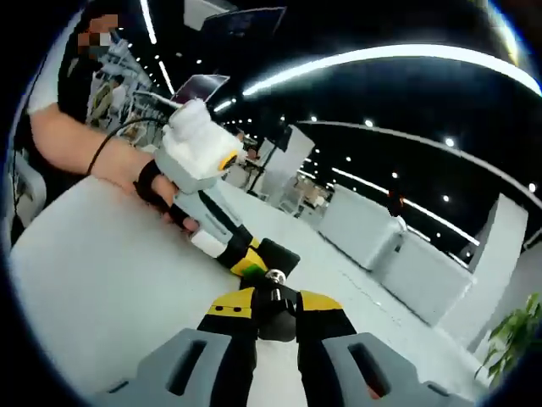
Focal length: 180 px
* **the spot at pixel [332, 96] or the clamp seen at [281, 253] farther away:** spot at pixel [332, 96]
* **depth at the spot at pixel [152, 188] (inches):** 5.2
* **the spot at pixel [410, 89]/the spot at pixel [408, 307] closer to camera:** spot at pixel [408, 307]
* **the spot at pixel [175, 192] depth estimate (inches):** 5.4
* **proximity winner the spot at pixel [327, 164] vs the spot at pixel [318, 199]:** spot at pixel [318, 199]
